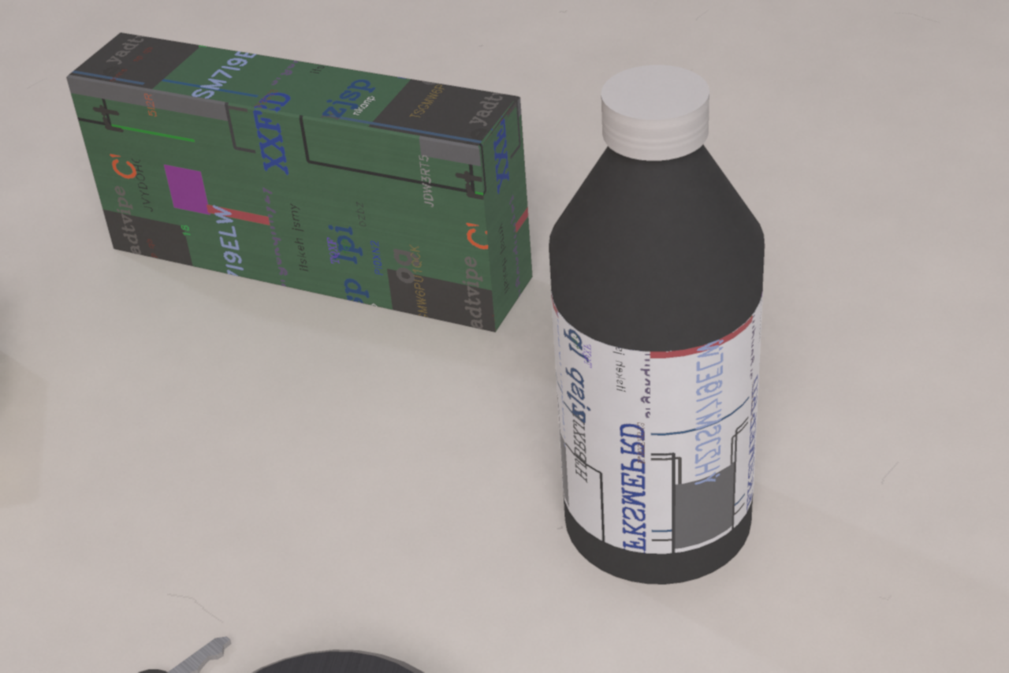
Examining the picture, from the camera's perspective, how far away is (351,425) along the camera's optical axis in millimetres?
584

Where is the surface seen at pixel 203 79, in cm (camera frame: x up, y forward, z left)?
(10.2, 61.9, 11.9)

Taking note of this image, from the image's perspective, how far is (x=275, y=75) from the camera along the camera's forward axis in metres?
0.618

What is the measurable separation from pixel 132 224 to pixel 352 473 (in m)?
0.177

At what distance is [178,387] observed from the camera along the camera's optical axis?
0.608 metres

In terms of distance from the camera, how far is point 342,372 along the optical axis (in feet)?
1.998

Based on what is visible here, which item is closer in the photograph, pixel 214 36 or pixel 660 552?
pixel 660 552

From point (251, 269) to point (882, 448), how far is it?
0.885 ft

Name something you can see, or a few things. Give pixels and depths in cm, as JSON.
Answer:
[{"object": "box", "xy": [310, 176], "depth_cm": 60.9}]

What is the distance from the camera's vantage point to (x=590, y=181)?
45.1 cm

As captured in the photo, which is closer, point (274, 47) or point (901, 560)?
point (901, 560)

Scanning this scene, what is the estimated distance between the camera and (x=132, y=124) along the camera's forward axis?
2.071 feet

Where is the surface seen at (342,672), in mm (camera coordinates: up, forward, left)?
(-97, 449, 47)

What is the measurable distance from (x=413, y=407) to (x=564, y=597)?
0.367 feet

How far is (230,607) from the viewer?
1.699ft

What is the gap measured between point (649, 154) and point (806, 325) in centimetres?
20.5

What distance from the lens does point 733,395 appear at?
47.2 cm

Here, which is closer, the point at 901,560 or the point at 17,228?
the point at 901,560
